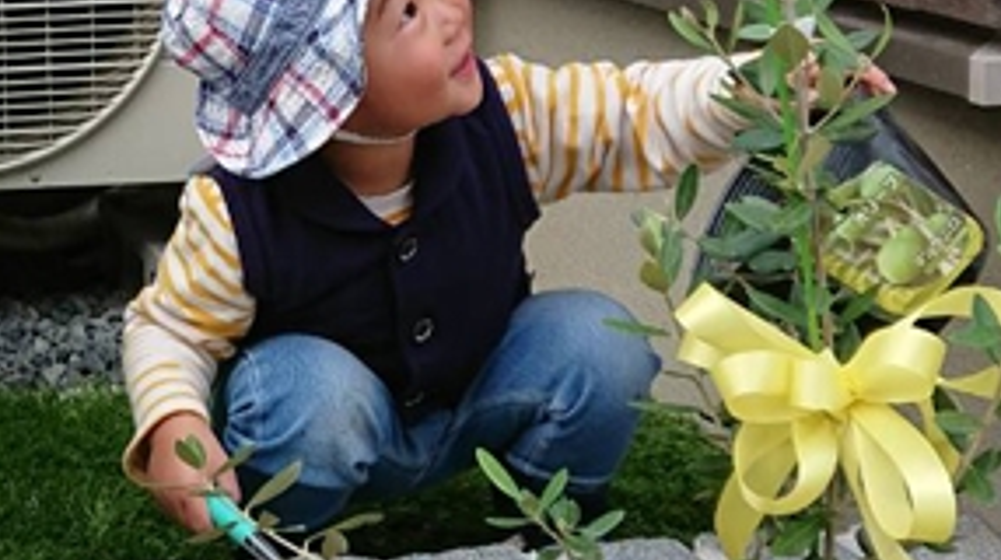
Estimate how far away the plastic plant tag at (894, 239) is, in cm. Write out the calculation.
Opposite edges: (829, 197), (960, 279)
Real size ≈ 10.7 cm
Size in the image = √((960 − 829)² + (279 − 197)²) = 155 px
Focal length ≈ 2500 px
Distance = focal length × real size / size in the image = 2500 × 10.7 / 155 = 172.6 cm
